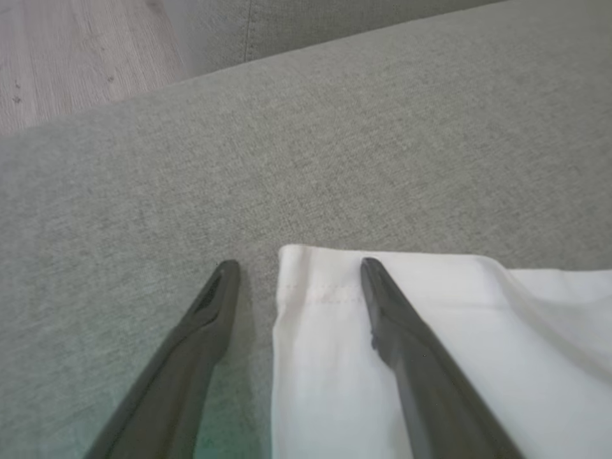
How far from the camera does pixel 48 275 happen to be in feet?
0.308

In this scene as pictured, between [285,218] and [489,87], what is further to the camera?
[489,87]

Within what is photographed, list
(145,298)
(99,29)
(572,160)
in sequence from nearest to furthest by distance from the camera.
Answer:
1. (145,298)
2. (572,160)
3. (99,29)

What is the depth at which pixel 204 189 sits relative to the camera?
10.5 cm

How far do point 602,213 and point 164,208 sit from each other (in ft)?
0.498

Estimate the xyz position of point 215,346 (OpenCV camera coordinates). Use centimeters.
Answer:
(-2.2, 2.9, 7.4)

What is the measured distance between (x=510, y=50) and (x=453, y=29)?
0.028 meters

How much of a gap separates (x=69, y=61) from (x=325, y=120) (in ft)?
2.171

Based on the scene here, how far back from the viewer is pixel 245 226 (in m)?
0.100

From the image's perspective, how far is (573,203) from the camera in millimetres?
109

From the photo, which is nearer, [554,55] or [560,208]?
[560,208]

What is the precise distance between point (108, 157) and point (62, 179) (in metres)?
0.018

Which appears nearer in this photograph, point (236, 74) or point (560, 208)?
point (560, 208)

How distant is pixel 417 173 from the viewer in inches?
4.37

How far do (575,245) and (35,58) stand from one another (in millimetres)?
792

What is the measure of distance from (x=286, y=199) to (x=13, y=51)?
2.479 ft

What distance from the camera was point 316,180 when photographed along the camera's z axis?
0.108 metres

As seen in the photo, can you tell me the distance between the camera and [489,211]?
106 millimetres

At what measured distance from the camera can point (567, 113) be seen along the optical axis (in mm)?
127

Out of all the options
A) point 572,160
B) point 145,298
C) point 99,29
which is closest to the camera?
point 145,298

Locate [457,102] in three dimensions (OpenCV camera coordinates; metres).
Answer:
(0.061, -0.051, 0.129)

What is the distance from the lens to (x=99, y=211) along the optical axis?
0.330ft

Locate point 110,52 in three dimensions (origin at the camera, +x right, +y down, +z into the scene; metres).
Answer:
(-0.355, -0.323, 0.559)
